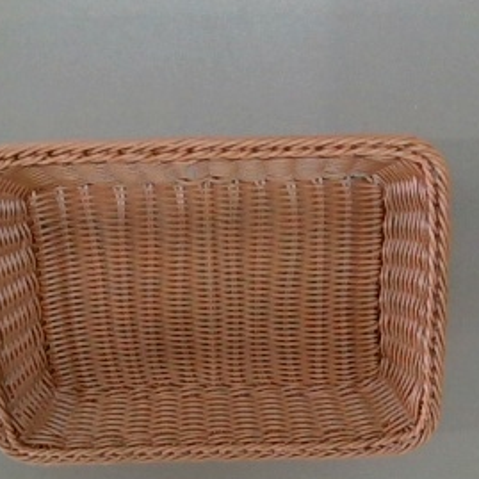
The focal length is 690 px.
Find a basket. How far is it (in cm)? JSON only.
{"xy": [198, 296], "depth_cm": 54.9}
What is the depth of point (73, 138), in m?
0.524
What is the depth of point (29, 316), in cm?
53.9
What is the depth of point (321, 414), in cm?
54.4
